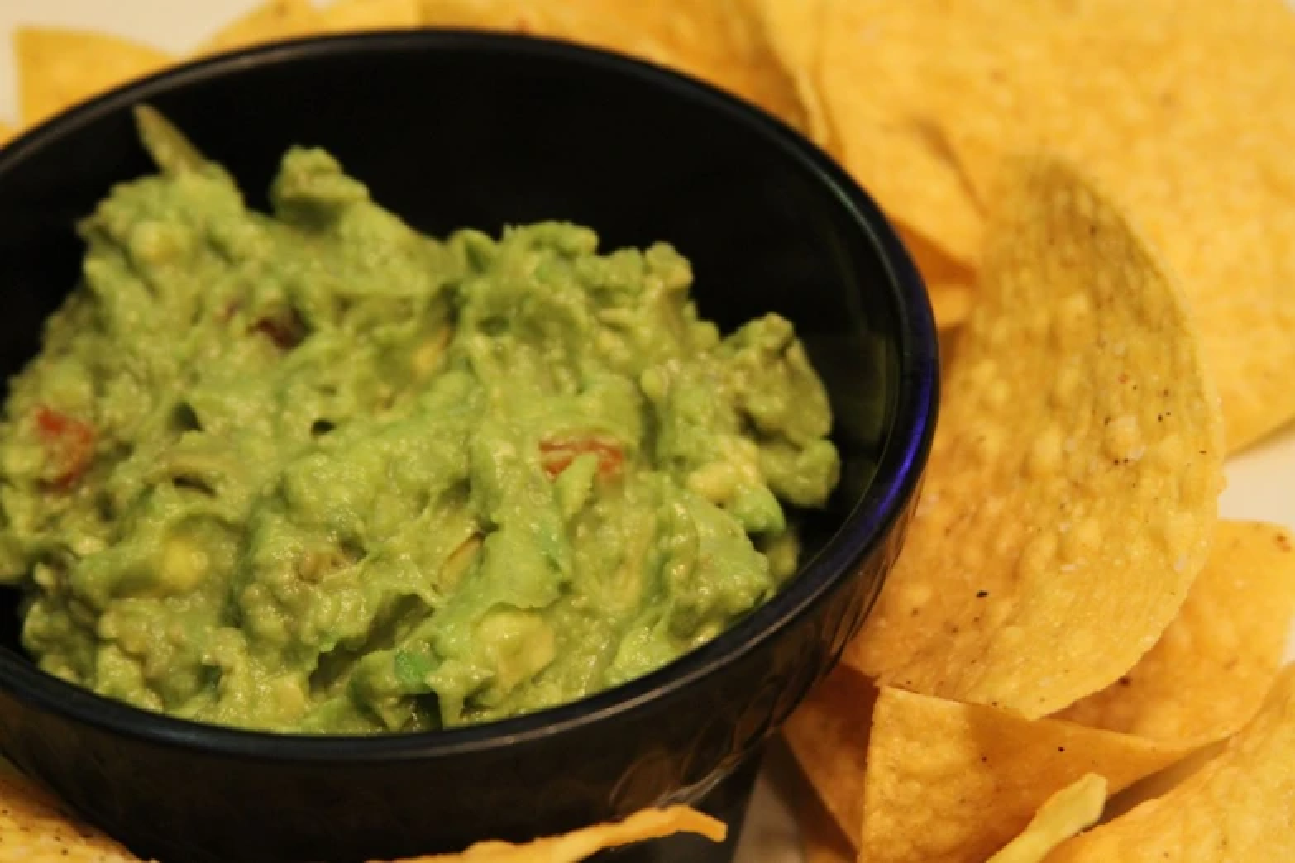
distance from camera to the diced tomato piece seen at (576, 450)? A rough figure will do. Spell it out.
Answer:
twenty-five centimetres
